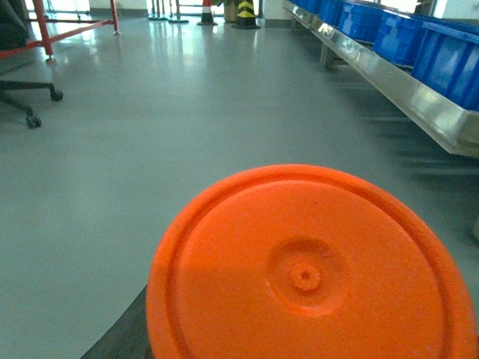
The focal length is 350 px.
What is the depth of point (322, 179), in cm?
7.0
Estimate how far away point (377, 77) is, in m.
1.27
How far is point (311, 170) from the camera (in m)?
0.07
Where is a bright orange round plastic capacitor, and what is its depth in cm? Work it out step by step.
Location: (294, 267)
Edge pixels: (151, 268), (457, 268)
Size in pixels = 457 - 151 = 306 px
Real size ≈ 5.9 cm
Depth = focal length * real size / size in pixels = 350 * 5.9 / 306 = 6.7 cm
